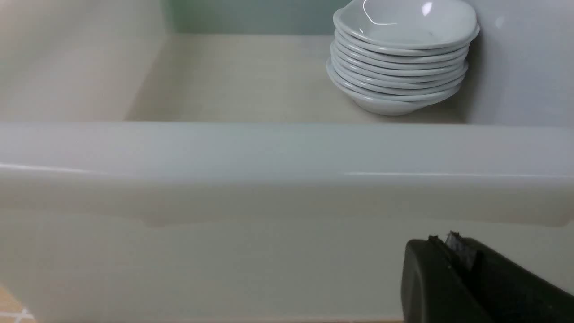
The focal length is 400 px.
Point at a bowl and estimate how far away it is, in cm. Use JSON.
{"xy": [405, 24], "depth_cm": 42.5}
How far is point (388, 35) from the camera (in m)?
0.410
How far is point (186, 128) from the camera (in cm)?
14.0
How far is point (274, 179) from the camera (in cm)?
13.1
